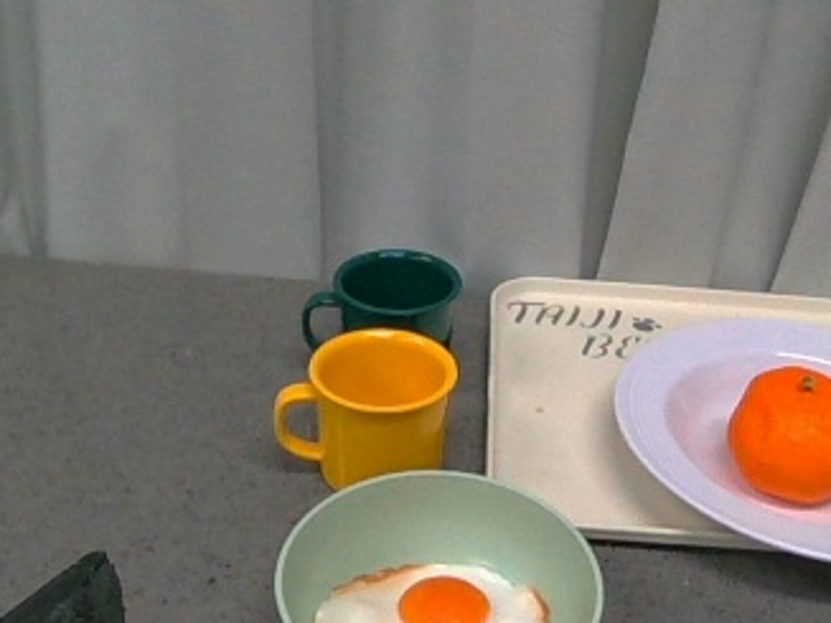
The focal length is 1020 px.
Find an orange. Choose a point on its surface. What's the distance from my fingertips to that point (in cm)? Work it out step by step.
Where the fingertips would meet: pixel (546, 591), depth: about 10.2 cm
Orange: pixel (796, 428), depth: about 52.7 cm
Ahead = object depth - fingertip depth = 52.7 - 10.2 = 42.5 cm
Right of the fingertips: about 17.3 cm
Down from the fingertips: about -0.7 cm
Distance = sqrt(ahead^2 + right^2 + down^2) = sqrt(42.5^2 + 17.3^2 + (-0.7)^2) = 45.9 cm
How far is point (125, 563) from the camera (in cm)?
50.2
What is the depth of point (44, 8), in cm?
66.2
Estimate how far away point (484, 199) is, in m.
0.721
